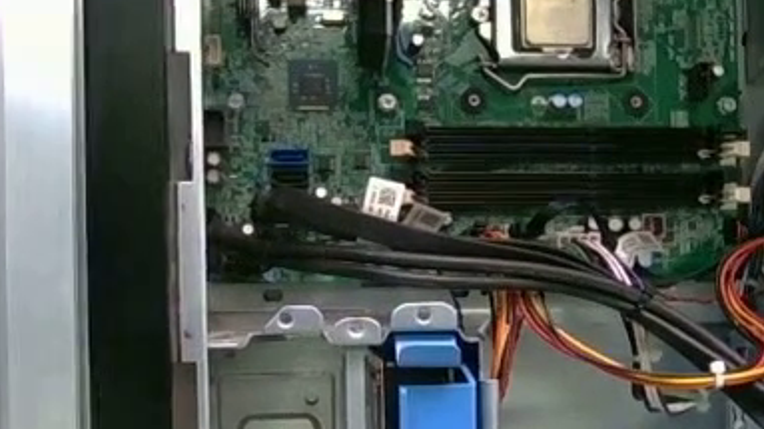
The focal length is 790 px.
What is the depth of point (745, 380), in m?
0.273
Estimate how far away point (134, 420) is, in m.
0.185
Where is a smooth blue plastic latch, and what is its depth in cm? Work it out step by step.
Position in the image: (435, 406)
Opposite edges: (400, 410), (478, 407)
Apparent size = sqrt((478 - 400)**2 + (410 - 407)**2) = 78 px
True size ~ 2.1 cm
Depth = focal length * true size / apparent size = 790 * 2.1 / 78 = 21.3 cm
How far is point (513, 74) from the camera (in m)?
0.352
